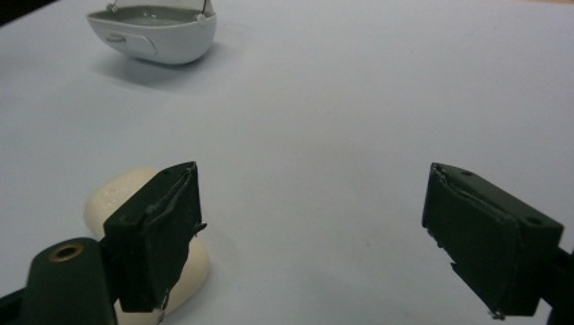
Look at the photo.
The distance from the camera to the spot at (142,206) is 70 millimetres.
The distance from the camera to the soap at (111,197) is 165 millimetres.
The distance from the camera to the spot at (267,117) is 243 millimetres.
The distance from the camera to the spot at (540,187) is 179 millimetres.
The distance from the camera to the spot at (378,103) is 240 millimetres.
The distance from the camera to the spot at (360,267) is 158 millimetres.
